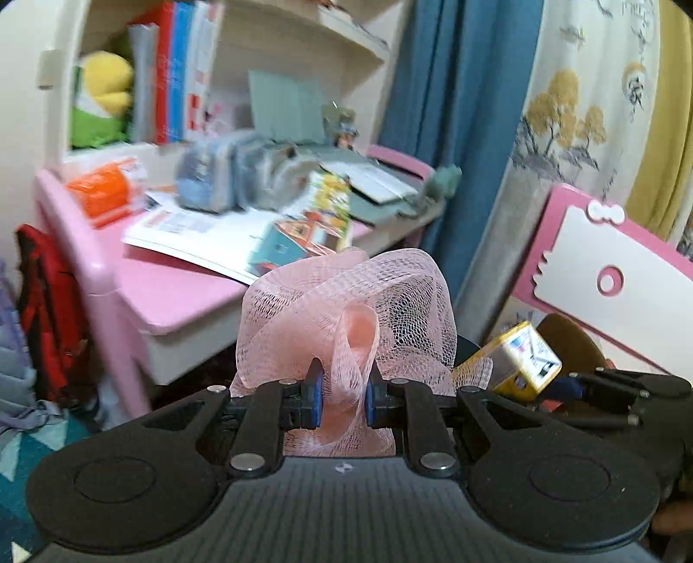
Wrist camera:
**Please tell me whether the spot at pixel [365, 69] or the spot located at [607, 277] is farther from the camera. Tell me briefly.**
Looks like the spot at pixel [365, 69].

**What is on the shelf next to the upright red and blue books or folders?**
A yellow and green plush toy

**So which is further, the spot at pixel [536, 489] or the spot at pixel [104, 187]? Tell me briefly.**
the spot at pixel [104, 187]

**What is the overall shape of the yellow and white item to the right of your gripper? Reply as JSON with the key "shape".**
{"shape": "rectangular box"}

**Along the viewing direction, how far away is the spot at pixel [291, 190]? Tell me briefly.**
Approximately 47.1 centimetres.

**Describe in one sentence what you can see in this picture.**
Your black gripper is holding a light pink mesh fabric in front of a cluttered pink and white desk, with blue and patterned curtains behind and a red bag on the floor at the left.

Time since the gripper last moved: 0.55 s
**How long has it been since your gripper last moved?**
0.55 s

